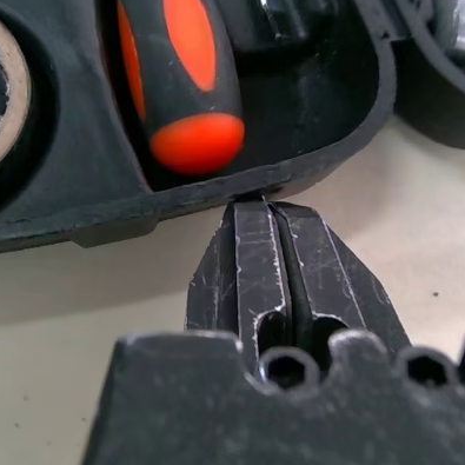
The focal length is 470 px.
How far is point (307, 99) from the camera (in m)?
0.131
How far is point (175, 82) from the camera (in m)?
0.106
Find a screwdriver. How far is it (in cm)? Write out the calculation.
Position in the image: (178, 59)
Edge pixels: (122, 52), (226, 32)
Size in the image = √((226 - 122)² + (52 - 32)²) = 106 px
Physical size ≈ 2.6 cm
Depth = focal length · physical size / size in the image = 470 · 2.6 / 106 = 11.5 cm
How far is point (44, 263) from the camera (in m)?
0.108
